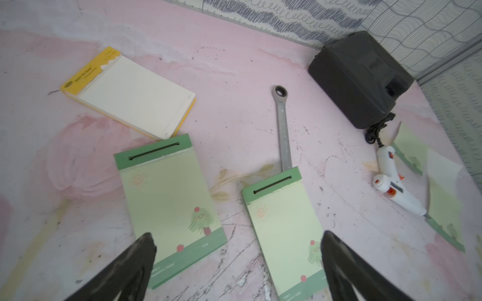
Q: The white glue gun at (387, 182) closer than 160 millimeters to the fingertips? (yes/no)
A: No
